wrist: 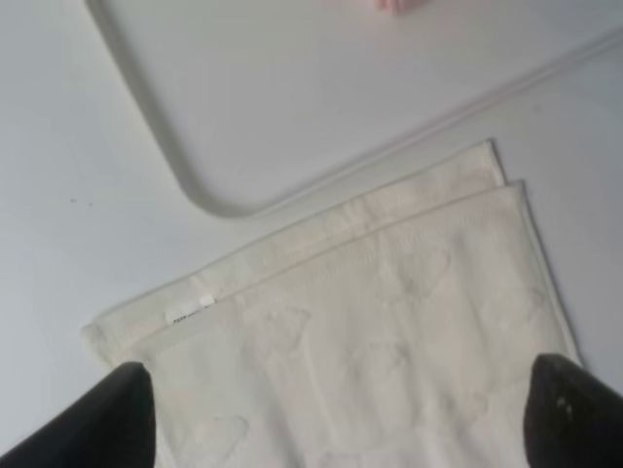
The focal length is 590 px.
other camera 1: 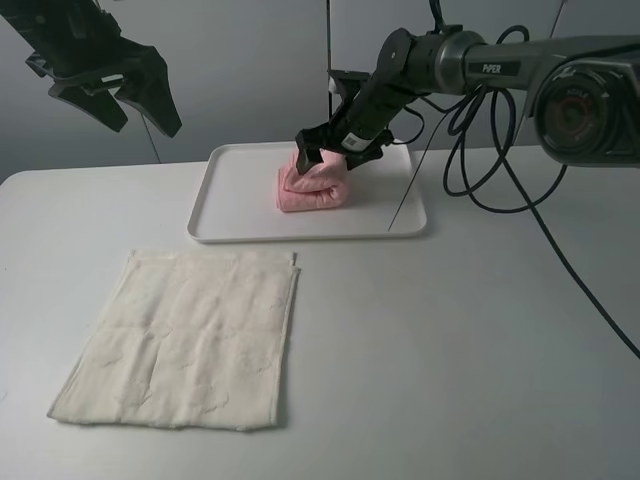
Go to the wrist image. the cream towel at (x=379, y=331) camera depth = 35.1 centimetres
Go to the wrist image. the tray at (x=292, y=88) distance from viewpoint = 33.7 centimetres
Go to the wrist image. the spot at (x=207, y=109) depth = 33.4 centimetres
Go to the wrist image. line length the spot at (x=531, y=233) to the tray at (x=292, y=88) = 16.6 centimetres
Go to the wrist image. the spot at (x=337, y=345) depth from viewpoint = 34.9 centimetres
